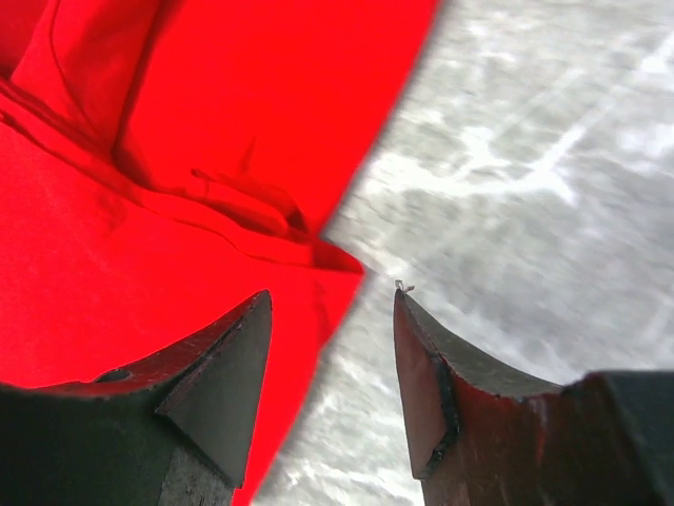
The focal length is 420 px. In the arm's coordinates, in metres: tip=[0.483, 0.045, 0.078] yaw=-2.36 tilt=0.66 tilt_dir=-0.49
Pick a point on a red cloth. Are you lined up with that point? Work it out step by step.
Red cloth: at (185, 139)
Going straight down, the gripper lands at: (363, 258)
Error right in the picture ≈ -0.086 m
Error up in the picture ≈ 0.058 m
Picture right, in the arm's axes = (cos(yaw), sin(yaw)) = (cos(-2.36), sin(-2.36)) = (-0.710, -0.704)
Picture up, in the arm's axes = (-sin(yaw), cos(yaw)) = (0.704, -0.710)
Move = error right × picture right + error up × picture up = -0.086 × (-0.710, -0.704) + 0.058 × (0.704, -0.710) = (0.102, 0.019) m
Target = tip + move = (0.483, 0.045) + (0.102, 0.019) = (0.585, 0.064) m
Distance to move = √(0.102² + 0.019²) = 0.104 m
Lined up (within 0.02 m)? 0.104 ≥ 0.02, so no
